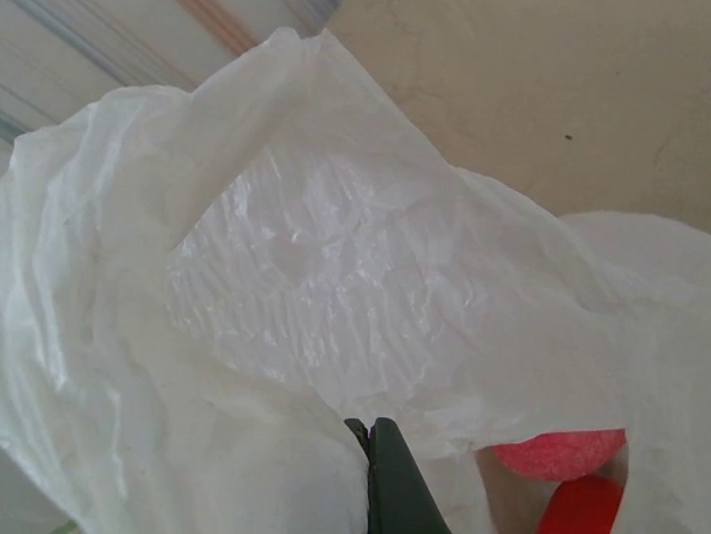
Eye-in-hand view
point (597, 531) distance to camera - 203 mm
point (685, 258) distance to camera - 258 mm
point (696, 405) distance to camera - 223 mm
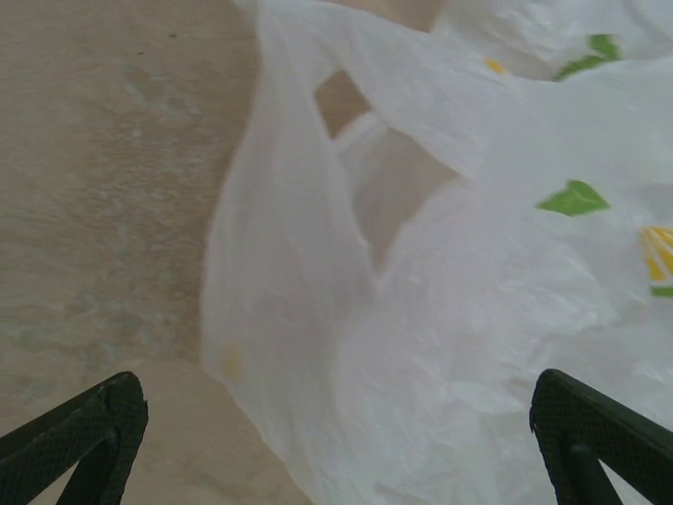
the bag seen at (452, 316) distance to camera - 214 mm
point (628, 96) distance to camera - 217 mm
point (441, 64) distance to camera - 165 mm
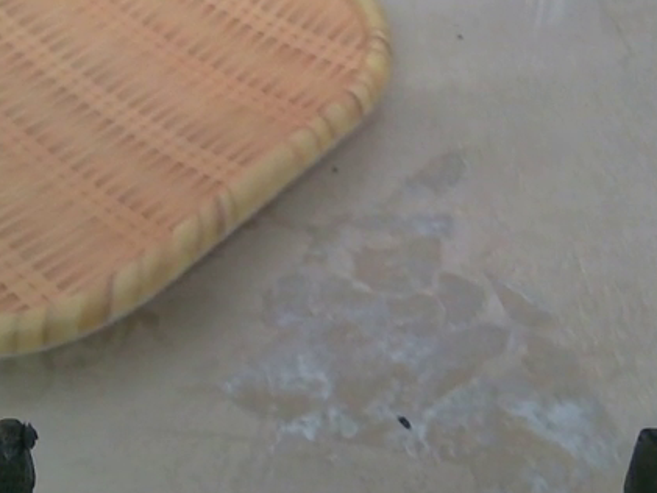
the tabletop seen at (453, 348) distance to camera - 180 mm
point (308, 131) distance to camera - 189 mm
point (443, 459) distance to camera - 163 mm
